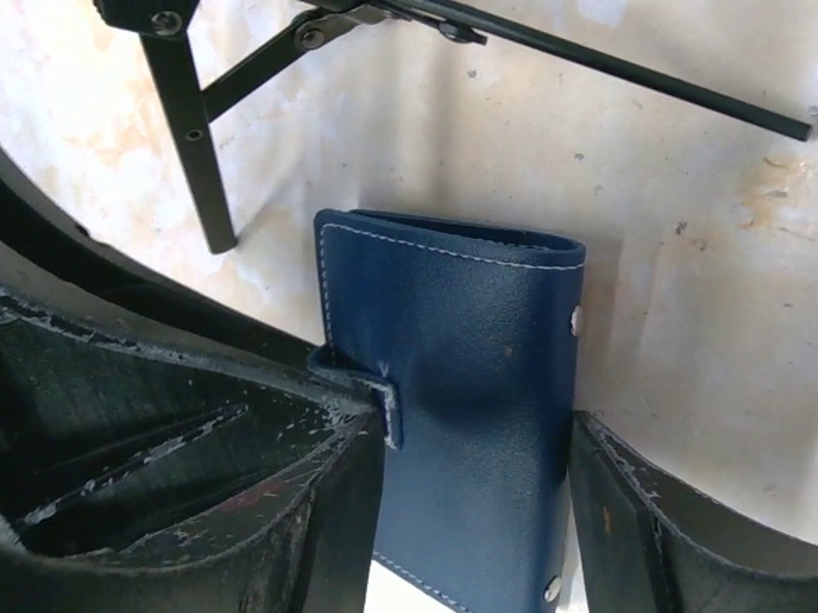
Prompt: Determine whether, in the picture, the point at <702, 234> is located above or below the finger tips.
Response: The point at <702, 234> appears above the finger tips in the picture.

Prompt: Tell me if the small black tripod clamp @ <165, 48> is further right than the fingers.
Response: No.

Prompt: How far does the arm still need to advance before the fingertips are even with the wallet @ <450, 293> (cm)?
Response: The wallet @ <450, 293>: 1.6 cm.

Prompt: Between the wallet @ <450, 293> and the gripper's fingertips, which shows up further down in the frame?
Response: In the frame, the gripper's fingertips appear further down.

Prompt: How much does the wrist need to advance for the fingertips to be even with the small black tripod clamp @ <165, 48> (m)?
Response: Close to 0.050 m.

